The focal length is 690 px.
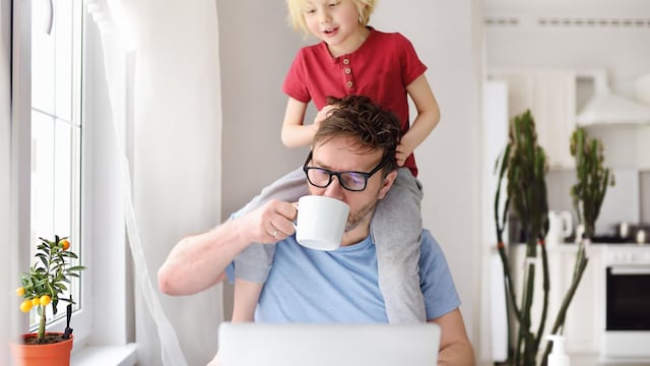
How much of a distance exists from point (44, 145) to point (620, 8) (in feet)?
14.5

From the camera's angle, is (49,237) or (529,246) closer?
(49,237)

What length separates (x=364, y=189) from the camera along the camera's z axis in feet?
4.71

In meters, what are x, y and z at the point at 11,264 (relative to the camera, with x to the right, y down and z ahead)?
(-0.43, 0.11, 0.94)

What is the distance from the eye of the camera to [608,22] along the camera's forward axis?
16.0 ft

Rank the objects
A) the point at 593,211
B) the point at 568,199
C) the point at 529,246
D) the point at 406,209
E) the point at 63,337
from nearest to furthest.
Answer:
the point at 63,337 < the point at 406,209 < the point at 529,246 < the point at 593,211 < the point at 568,199

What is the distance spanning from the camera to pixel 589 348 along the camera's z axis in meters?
4.39

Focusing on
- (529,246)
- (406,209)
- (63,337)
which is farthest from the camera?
(529,246)

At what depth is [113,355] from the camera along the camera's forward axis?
1.53m

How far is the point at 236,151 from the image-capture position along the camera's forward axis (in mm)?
1662

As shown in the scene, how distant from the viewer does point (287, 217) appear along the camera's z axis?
138 centimetres

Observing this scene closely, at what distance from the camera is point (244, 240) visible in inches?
56.6

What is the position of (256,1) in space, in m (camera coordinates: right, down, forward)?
(-0.16, -0.43, 1.64)

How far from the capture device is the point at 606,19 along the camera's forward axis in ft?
16.0

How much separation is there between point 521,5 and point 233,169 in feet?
12.0

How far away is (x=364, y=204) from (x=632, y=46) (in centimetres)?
416

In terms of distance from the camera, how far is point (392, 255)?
4.80 ft

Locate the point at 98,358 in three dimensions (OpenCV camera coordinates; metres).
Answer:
(-0.50, 0.39, 1.53)

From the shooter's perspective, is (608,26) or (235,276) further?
(608,26)

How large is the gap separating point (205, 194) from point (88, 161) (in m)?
0.28

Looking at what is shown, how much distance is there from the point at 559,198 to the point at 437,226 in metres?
3.49

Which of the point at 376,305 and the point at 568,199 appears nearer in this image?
the point at 376,305

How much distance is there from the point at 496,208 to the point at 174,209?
3.88 ft
